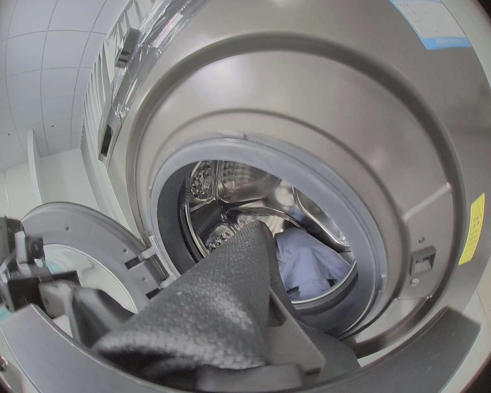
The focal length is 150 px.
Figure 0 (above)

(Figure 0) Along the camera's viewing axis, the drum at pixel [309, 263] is 283 millimetres out.
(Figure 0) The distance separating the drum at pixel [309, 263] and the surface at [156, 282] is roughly 311 millimetres.
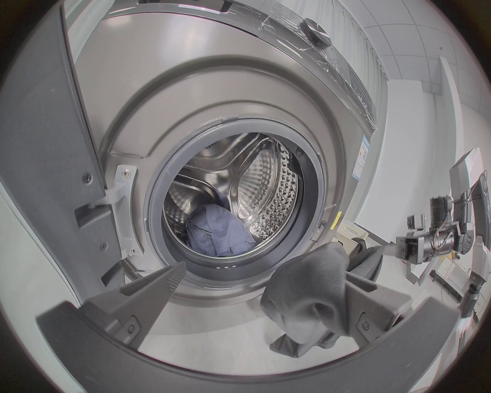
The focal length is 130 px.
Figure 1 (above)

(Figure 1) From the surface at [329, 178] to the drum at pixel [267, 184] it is 333 millimetres.
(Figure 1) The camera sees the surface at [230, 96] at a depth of 131 millimetres.
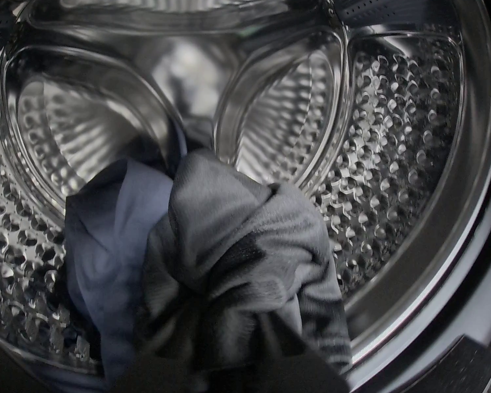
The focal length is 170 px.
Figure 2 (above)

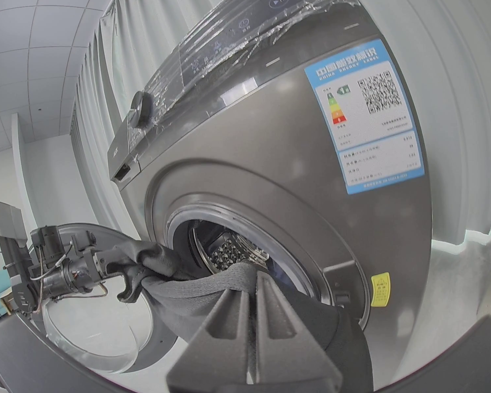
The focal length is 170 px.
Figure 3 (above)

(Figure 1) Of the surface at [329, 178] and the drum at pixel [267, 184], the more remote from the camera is the drum at pixel [267, 184].
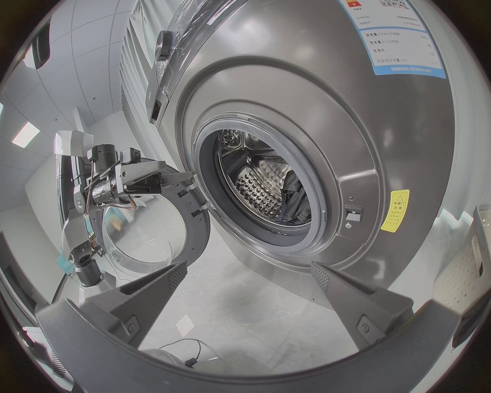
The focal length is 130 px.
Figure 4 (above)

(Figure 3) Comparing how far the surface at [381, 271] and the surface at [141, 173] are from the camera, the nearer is the surface at [381, 271].
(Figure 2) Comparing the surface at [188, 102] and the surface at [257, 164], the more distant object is the surface at [257, 164].
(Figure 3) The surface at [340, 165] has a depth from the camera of 126 millimetres.
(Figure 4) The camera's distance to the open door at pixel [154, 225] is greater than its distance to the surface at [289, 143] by 243 millimetres.
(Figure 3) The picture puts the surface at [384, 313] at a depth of 148 millimetres.
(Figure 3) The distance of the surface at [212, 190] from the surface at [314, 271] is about 165 millimetres.
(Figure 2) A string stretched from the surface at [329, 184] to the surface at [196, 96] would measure 251 millimetres.
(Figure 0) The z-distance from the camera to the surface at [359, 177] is 82 millimetres.
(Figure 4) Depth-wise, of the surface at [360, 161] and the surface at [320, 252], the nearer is the surface at [360, 161].
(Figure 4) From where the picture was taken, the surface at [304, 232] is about 288 millimetres away.
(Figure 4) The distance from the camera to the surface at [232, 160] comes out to 530 millimetres.
